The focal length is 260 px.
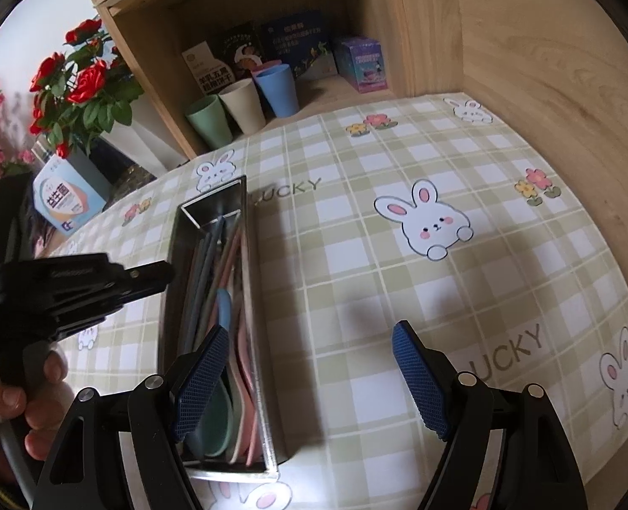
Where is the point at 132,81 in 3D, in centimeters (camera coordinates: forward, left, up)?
(27.1, 28.8, 28.3)

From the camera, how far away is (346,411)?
0.524 ft

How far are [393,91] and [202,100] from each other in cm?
38.3

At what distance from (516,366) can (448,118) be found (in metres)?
0.353

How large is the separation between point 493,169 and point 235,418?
1.200 ft

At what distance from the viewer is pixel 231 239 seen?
270 millimetres

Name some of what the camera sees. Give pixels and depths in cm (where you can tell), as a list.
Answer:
- blue-white box (68, 199)
- green spoon (216, 422): 15.5 cm
- blue spoon (225, 312): 18.7 cm
- long steel tray (211, 203): 29.0 cm

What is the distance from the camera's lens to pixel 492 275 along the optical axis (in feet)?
0.608

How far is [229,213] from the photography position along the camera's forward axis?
306mm

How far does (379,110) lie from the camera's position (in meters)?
0.374

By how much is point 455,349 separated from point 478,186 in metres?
0.183

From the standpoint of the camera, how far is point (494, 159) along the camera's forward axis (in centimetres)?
25.7

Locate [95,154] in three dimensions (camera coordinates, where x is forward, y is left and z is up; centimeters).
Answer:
(51.8, 63.1, 30.2)

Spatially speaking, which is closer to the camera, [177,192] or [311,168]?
[311,168]

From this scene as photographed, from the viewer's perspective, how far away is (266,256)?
25.6 cm

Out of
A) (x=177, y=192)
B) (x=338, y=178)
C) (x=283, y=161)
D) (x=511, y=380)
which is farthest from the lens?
(x=177, y=192)

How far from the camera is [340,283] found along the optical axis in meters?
0.219

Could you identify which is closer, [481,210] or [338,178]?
[481,210]
